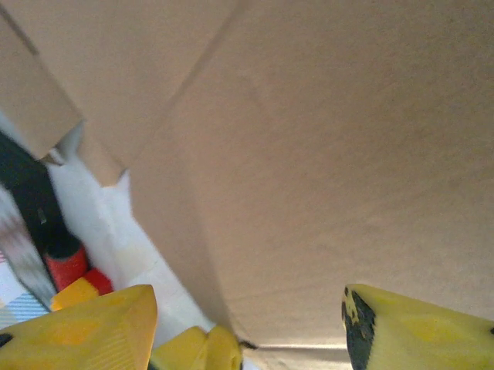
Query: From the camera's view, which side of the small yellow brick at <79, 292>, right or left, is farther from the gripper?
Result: Left.
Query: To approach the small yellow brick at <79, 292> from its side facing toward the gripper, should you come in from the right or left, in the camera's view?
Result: Right.
